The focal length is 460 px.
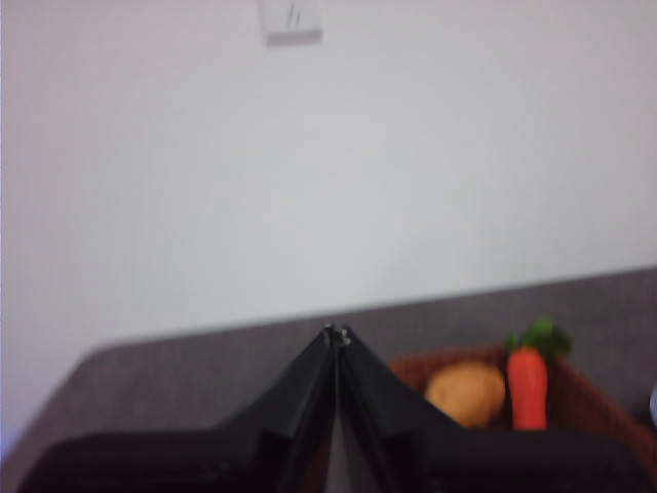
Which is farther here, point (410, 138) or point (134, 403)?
point (410, 138)

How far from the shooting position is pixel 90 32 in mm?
667

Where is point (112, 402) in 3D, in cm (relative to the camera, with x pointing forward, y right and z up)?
(62.4, -29.7, -20.6)

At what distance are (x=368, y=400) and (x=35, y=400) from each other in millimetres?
898

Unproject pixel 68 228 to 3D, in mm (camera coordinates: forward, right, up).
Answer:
(726, -414, 29)

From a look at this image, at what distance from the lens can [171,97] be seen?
2.303 ft

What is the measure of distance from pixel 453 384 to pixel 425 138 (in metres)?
0.433

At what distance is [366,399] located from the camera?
9.0 cm

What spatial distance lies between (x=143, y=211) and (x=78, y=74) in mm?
213

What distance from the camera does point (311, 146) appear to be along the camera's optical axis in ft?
2.451

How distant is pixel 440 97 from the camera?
29.70 inches

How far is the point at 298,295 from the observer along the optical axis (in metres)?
0.812

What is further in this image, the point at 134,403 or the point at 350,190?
the point at 350,190

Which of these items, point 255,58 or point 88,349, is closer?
point 255,58

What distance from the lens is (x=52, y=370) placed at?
0.779 m

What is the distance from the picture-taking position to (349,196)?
0.776 m

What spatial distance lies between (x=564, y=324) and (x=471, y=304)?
0.148 meters
